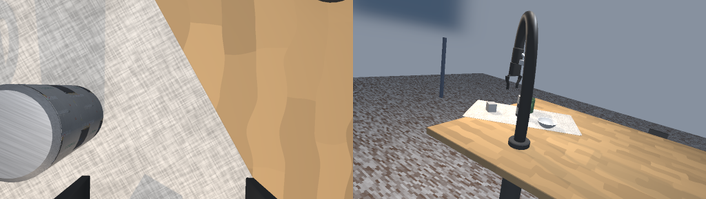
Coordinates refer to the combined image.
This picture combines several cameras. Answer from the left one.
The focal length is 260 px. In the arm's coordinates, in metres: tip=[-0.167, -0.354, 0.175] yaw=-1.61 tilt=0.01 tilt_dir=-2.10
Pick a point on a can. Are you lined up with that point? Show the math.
Can: pixel (43, 127)
Going straight down, the gripper lands at: (168, 132)
Offset right in the picture ~ -0.081 m
Offset up in the picture ~ 0.024 m
Picture right, in the arm's axes = (cos(yaw), sin(yaw)) = (cos(-1.61), sin(-1.61)) = (-0.039, -0.999)
Picture up, in the arm's axes = (-sin(yaw), cos(yaw)) = (0.999, -0.039)
Move = offset right * picture right + offset up * picture up = -0.081 * (-0.039, -0.999) + 0.024 * (0.999, -0.039) = (0.027, 0.080) m
Goal = tip + move = (-0.167, -0.354) + (0.027, 0.080) = (-0.140, -0.274) m
Length of the move = sqrt(0.027**2 + 0.080**2) = 0.084 m
Lined up (within 0.02 m)? 0.084 >= 0.02, so no
